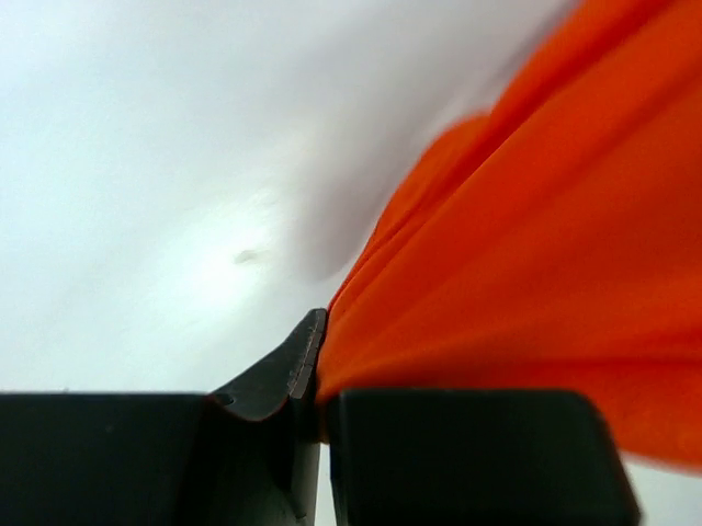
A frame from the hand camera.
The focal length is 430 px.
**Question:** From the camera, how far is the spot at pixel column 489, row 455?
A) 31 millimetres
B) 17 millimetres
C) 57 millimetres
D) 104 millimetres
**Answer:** A

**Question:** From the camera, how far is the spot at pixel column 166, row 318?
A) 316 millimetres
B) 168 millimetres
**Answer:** A

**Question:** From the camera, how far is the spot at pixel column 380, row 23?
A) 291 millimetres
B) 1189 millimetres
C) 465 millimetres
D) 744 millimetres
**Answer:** A

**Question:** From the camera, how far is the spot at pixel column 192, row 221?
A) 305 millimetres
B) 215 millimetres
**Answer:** A

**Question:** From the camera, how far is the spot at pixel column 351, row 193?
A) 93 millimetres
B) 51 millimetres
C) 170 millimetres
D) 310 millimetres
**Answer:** D

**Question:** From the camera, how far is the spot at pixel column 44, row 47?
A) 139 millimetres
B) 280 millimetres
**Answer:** B

